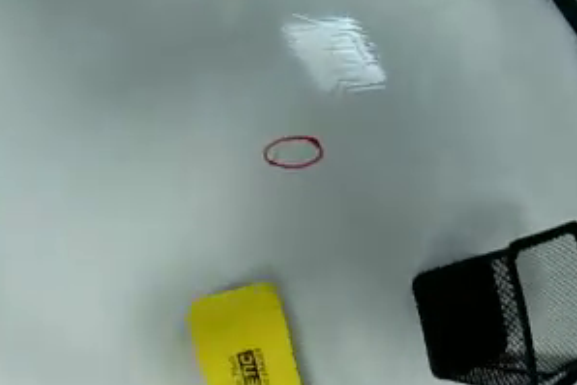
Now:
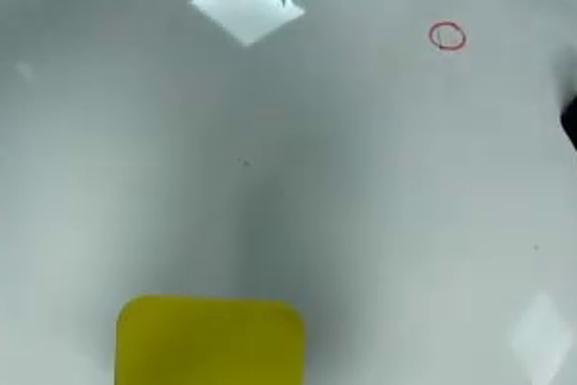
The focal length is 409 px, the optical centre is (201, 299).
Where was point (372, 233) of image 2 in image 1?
[75, 314]
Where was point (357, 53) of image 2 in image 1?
[160, 156]
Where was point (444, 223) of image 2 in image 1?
[149, 331]
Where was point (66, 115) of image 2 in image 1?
out of view
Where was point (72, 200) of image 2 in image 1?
out of view
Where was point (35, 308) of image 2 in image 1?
out of view
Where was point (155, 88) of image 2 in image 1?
out of view
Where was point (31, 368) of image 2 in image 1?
out of view
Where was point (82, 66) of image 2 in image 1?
out of view
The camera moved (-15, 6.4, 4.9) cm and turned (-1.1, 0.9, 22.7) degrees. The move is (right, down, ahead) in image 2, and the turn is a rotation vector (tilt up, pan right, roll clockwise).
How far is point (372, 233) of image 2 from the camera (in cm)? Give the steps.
In image 1: (75, 314)
Lens distortion: too large to triangulate
Depth by eye ≈ 18.0 cm
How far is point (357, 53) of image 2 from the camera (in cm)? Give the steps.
In image 1: (160, 156)
Lens distortion: too large to triangulate
Depth by eye ≈ 18.9 cm
